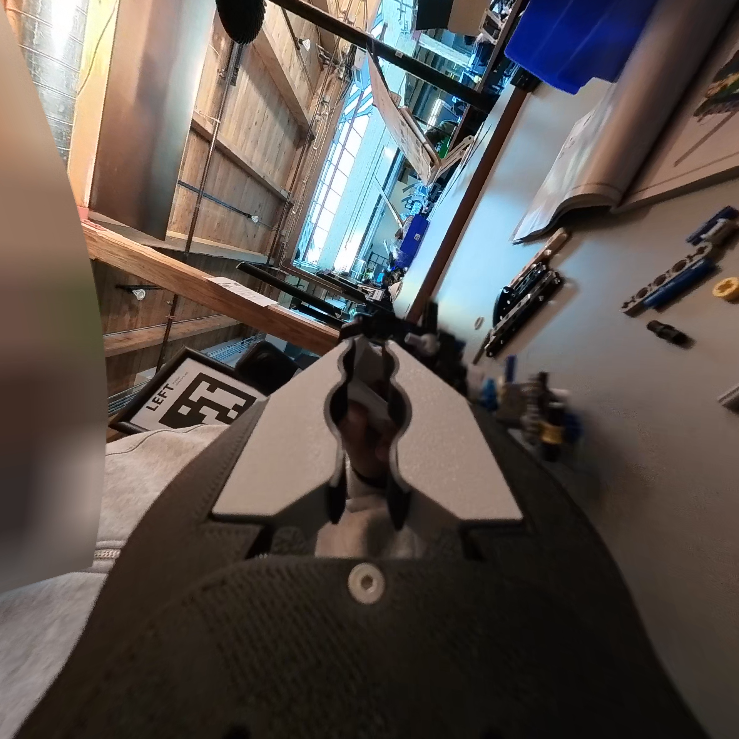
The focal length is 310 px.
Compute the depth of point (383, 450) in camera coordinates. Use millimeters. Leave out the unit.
256
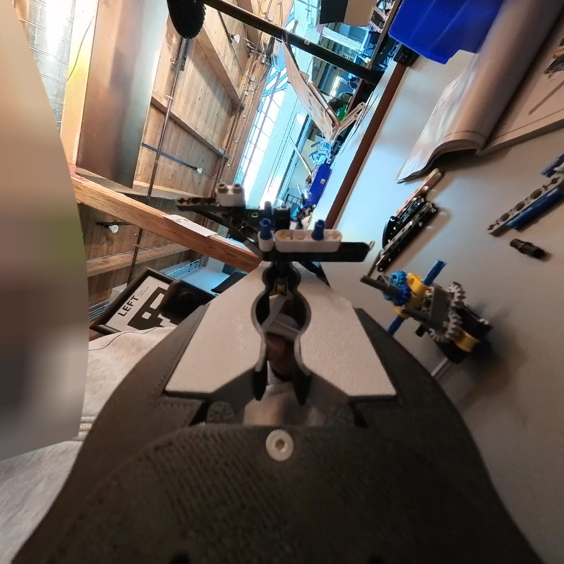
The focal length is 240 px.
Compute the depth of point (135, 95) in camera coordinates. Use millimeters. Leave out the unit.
2054
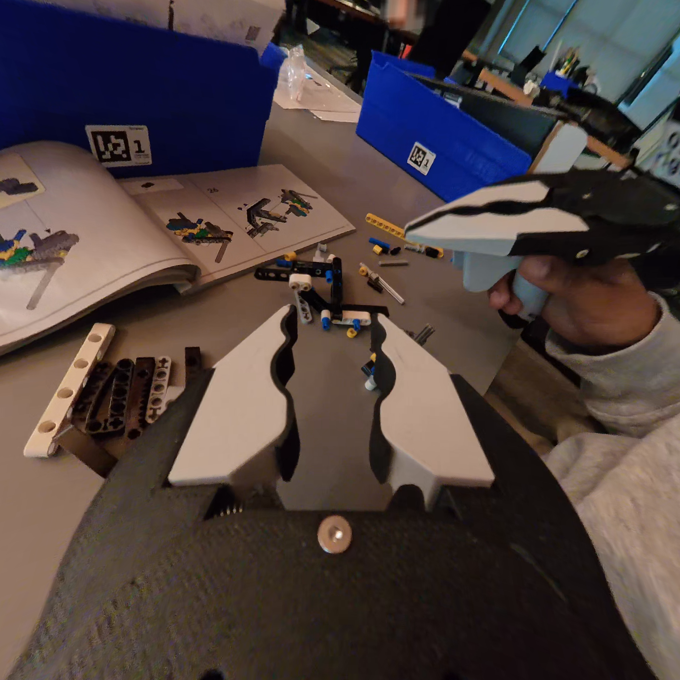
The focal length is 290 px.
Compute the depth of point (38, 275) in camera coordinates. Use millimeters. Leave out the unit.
152
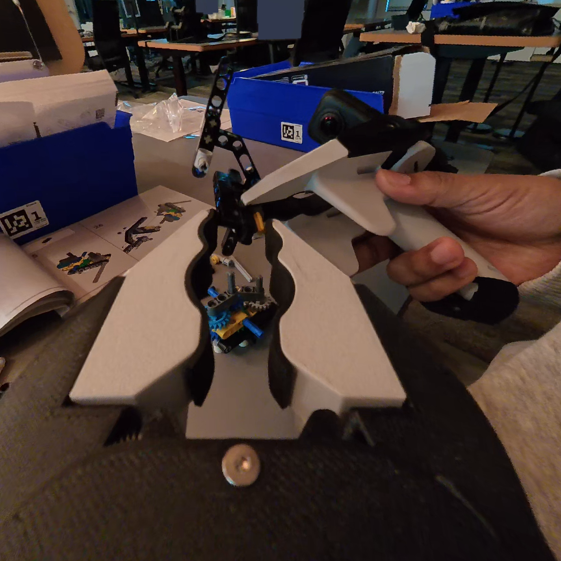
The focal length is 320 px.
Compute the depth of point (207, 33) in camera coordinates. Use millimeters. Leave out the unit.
2172
